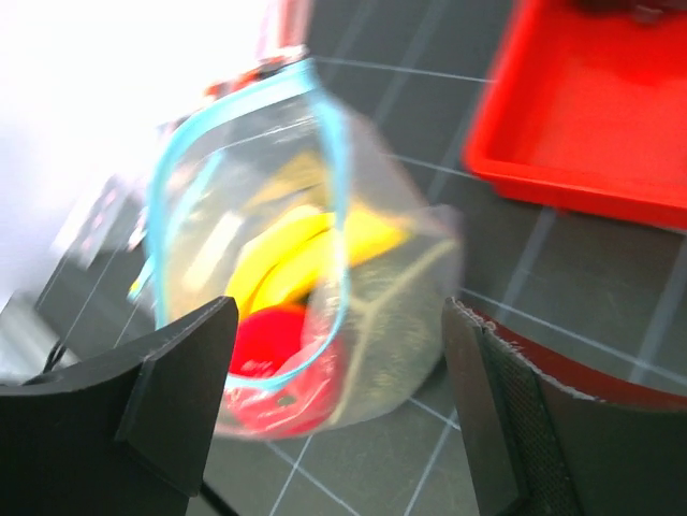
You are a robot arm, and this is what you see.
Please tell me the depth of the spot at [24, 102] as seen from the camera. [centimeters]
Along the camera's viewing axis, the spot at [24, 102] is 61.0 cm out.
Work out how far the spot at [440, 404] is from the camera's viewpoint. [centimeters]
From the lens, the spot at [440, 404] is about 35.9 cm away.
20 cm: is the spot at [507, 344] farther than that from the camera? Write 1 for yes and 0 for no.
0
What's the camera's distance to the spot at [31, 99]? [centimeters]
In this image, the depth of the spot at [31, 99] is roughly 61.5 cm.
